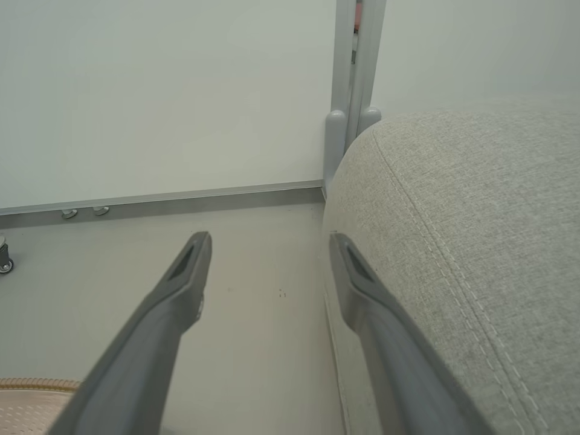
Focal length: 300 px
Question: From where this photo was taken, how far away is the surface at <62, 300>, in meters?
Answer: 0.517

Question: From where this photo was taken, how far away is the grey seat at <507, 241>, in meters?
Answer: 0.168

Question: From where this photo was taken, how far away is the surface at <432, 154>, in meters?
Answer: 0.241

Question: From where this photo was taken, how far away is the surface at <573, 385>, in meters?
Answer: 0.118

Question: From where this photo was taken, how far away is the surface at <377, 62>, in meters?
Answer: 0.518

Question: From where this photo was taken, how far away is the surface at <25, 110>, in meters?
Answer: 0.488

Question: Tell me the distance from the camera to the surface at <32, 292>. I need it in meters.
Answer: 0.531

